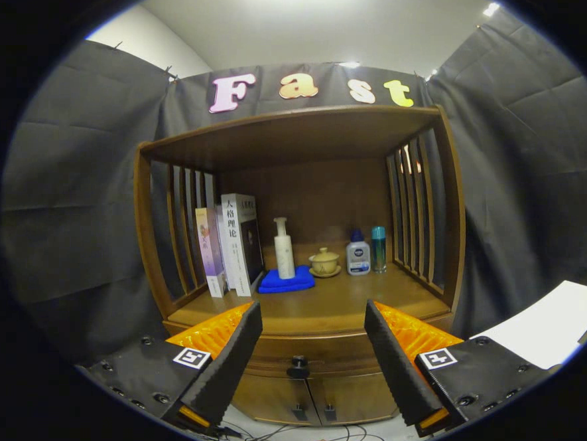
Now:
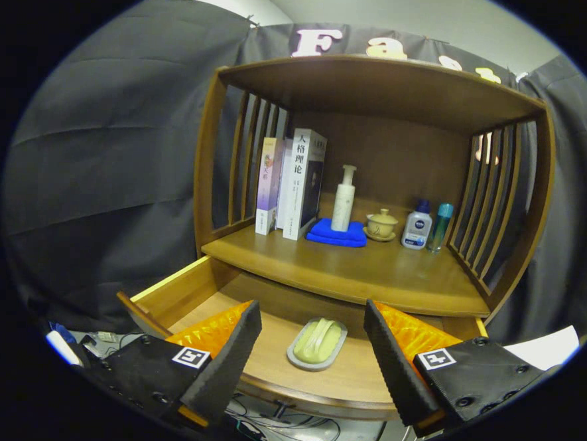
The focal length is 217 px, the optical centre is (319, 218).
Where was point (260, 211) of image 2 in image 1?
[210, 277]
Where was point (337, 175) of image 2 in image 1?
[271, 228]
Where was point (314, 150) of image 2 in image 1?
[244, 211]
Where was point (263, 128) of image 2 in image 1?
[193, 197]
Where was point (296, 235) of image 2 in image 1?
[249, 292]
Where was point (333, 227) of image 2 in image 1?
[282, 276]
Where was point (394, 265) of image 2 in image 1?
[348, 294]
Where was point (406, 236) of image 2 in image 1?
[351, 266]
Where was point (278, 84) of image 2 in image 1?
[197, 152]
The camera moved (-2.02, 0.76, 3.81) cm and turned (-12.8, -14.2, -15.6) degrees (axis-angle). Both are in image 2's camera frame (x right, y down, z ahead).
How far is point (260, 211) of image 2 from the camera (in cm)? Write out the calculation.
Same point in image 1: (210, 277)
Lens distortion: too large to triangulate
Depth: about 45.0 cm
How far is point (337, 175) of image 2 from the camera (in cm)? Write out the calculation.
Same point in image 1: (271, 228)
Lens distortion: too large to triangulate
Depth: about 59.9 cm
